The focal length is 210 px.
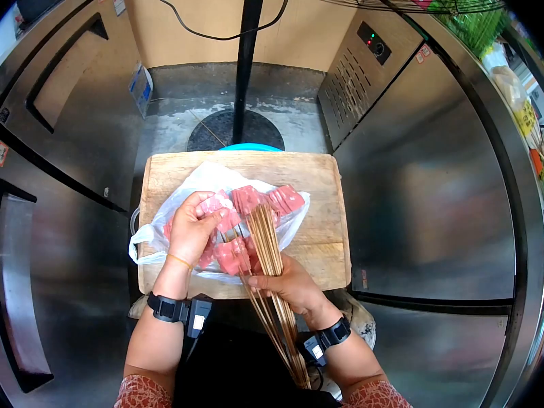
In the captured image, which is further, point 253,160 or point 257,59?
point 257,59

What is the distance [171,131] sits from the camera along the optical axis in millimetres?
853

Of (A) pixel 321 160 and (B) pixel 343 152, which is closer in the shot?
(A) pixel 321 160

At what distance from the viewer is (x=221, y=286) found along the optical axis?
0.405 metres

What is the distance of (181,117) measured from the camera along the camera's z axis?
34.93 inches

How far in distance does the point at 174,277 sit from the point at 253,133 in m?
0.778

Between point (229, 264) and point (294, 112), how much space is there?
3.041 feet

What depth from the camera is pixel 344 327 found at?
0.276m

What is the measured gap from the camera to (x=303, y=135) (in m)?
1.013

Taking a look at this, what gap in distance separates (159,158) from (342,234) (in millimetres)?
482

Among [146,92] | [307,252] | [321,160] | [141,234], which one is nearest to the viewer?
[141,234]

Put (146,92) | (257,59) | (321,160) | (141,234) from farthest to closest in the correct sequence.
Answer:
(257,59) > (146,92) > (321,160) > (141,234)

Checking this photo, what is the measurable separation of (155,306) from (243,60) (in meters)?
0.526

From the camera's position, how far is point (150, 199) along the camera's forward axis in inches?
16.52

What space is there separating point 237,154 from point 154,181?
20.9 centimetres

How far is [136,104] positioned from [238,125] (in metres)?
0.395

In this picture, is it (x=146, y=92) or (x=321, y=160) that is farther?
(x=146, y=92)

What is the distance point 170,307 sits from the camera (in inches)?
9.40

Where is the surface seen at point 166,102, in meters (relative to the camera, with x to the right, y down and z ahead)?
(-0.514, -0.514, 0.856)

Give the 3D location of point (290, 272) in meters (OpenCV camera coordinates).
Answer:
(0.030, 0.106, 0.312)

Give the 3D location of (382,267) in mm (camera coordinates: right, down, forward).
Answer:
(349, 195, 567)

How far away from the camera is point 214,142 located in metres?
0.835

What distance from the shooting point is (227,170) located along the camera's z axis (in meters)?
0.465
